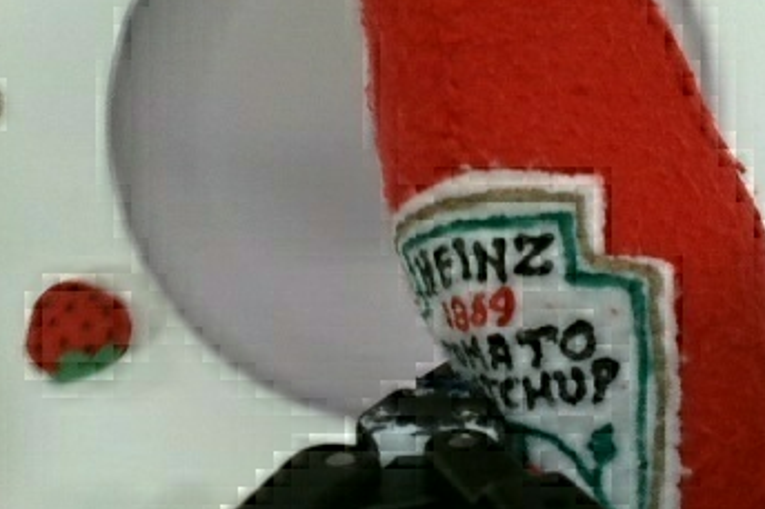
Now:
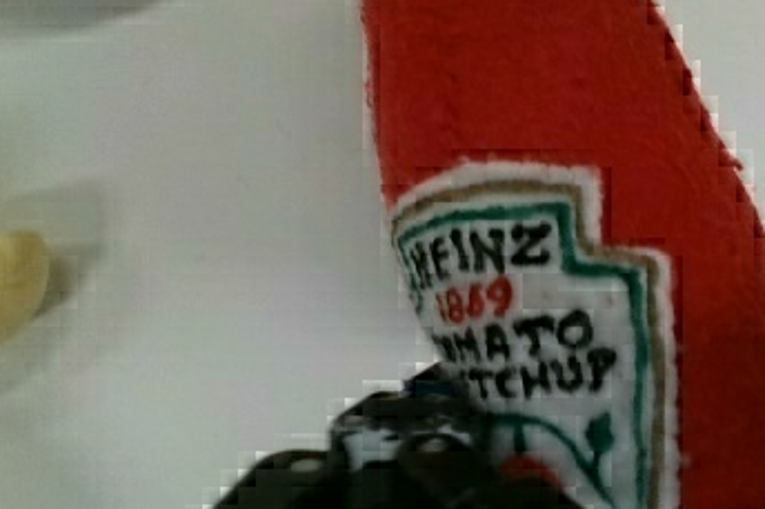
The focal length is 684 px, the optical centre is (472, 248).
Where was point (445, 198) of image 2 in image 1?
moved
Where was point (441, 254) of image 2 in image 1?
moved
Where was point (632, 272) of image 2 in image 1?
moved
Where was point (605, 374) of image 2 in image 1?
moved
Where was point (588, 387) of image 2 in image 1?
moved
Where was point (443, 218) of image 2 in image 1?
moved
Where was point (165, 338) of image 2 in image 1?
out of view
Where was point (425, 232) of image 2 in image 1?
moved
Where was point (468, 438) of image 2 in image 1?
on the gripper
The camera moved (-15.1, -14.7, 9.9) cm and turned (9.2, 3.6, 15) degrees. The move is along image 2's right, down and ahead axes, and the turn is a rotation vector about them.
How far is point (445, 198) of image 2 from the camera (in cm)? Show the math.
In image 1: it moved, so can't triangulate
Depth by eye ≈ 12.3 cm
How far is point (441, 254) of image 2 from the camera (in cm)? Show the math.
In image 1: it moved, so can't triangulate
Depth by eye ≈ 12.5 cm
